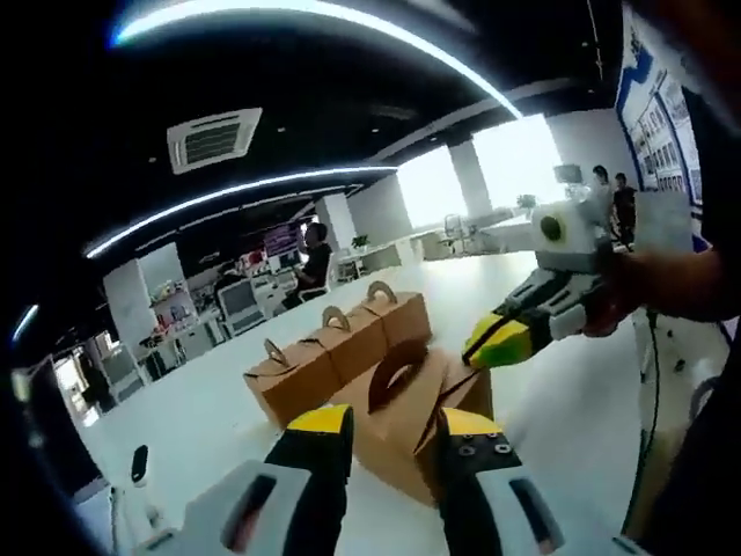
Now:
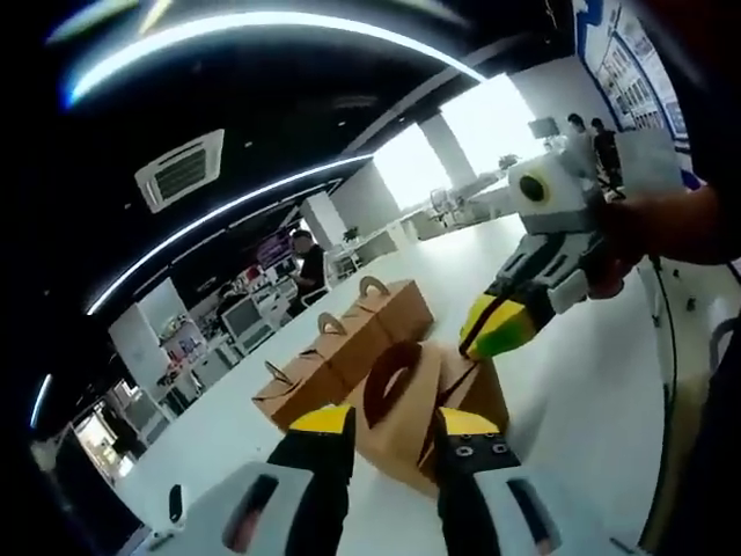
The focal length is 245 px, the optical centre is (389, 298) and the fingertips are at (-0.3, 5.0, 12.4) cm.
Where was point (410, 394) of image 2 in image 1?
[412, 389]
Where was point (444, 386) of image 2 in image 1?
[444, 387]
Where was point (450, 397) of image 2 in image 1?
[447, 400]
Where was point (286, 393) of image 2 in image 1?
[281, 374]
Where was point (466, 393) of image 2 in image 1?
[463, 397]
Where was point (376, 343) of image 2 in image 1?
[376, 345]
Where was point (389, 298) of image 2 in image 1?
[396, 305]
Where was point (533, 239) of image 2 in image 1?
[543, 273]
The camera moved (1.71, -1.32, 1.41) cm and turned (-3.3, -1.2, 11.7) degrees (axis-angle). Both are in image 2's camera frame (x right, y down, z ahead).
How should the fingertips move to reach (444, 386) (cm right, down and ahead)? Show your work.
In image 1: (444, 387)
Lens distortion: small
Corrected for the turn = (444, 387) rotated by (3.3, 1.2, -11.7) degrees = (464, 359)
Disparity in y = 359 - 386 = -27 px
Pixels from centre = 359 - 298 = 61 px
Depth = (focal length * move down - pixels from centre * move ahead) / disparity = (245 * (-1.32) - 61 * 1.41) / (-27) = (-323.4 - 86.01) / (-27) = -409.41 / (-27) = 15.2 cm
Right of the camera ≈ 3.6 cm
Down from the camera ≈ 5.7 cm
From the fingertips = (right, down, depth) - fingertips = (3.6, 5.7, 15.2) - (-0.3, 5.0, 12.4) = (3.9, 0.7, 2.8) cm
Is that point where the fingertips would close? no
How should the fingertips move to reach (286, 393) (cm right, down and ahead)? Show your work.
In image 1: (281, 374)
Lens distortion: too large to triangulate
Estimated depth ≈ 24.2 cm
Right of the camera ≈ -11.5 cm
Down from the camera ≈ 10.5 cm
From the fingertips = (right, down, depth) - fingertips = (-11.5, 10.5, 24.2) - (-0.3, 5.0, 12.4) = (-11.2, 5.5, 11.8) cm
Is that point where the fingertips would close? no
